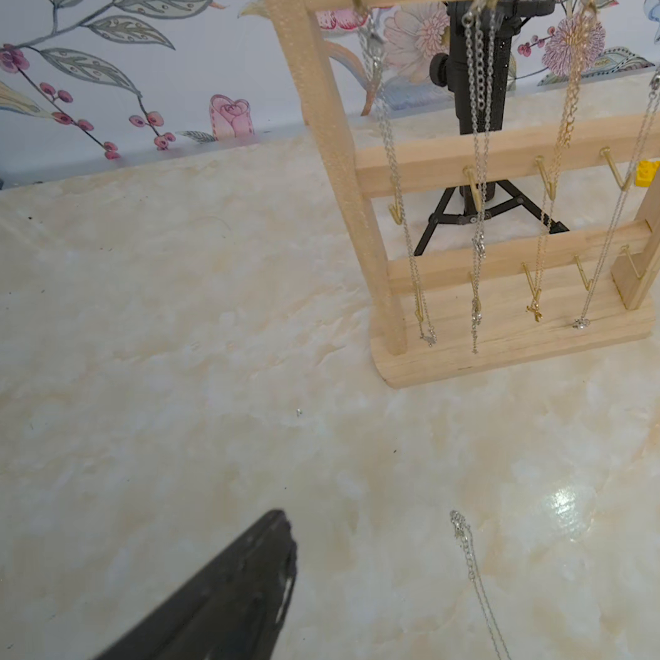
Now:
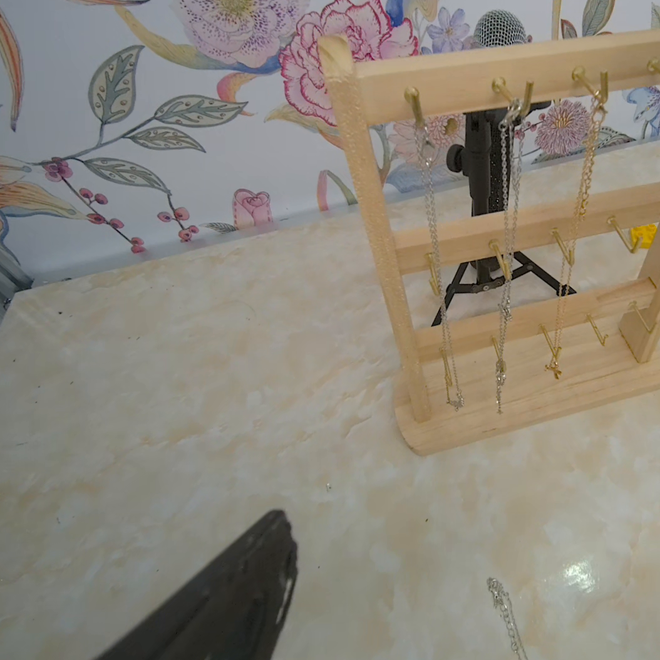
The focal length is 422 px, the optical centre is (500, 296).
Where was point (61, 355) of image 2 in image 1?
[32, 262]
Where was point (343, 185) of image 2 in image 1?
hidden
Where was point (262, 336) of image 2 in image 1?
[238, 256]
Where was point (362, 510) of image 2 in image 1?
[332, 437]
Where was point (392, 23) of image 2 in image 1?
out of view
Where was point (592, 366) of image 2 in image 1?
[577, 310]
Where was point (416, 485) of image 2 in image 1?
[387, 417]
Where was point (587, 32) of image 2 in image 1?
out of view
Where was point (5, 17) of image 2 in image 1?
out of view
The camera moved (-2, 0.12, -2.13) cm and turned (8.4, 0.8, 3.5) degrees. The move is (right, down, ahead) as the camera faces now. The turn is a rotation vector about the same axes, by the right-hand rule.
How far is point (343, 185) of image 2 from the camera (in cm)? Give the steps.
Match in image 1: hidden, so can't triangulate
Estimated depth ~ 57.0 cm
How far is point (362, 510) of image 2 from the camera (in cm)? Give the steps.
Match in image 1: (332, 437)
Lens distortion: small, but non-square pixels can throw off triangulation
Estimated depth ~ 32.3 cm
